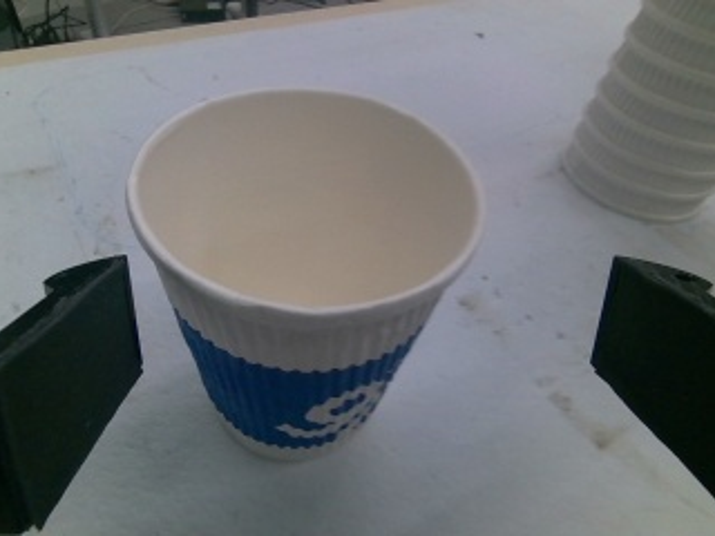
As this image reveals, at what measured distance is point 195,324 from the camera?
0.10 m

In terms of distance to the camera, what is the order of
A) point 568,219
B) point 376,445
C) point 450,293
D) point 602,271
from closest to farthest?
1. point 376,445
2. point 450,293
3. point 602,271
4. point 568,219

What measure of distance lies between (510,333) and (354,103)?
12.0 centimetres

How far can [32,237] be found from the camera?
207mm

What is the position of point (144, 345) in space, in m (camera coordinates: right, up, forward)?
(-0.081, -0.029, 0.178)

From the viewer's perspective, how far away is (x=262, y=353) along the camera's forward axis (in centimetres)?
9.9

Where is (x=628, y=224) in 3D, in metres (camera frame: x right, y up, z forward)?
(0.142, 0.023, 0.264)

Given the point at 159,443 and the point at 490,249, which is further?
the point at 490,249

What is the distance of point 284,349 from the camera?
9.6cm

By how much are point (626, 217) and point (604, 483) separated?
15.5cm

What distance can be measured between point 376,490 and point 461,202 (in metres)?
0.10

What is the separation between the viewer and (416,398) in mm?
178

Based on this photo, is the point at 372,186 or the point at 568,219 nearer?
the point at 372,186

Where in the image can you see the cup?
(307,291)

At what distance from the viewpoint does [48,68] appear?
31.1cm

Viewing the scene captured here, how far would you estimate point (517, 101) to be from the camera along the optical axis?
0.35 m

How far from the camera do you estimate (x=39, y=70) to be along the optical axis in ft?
1.01

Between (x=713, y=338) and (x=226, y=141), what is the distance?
11.0cm
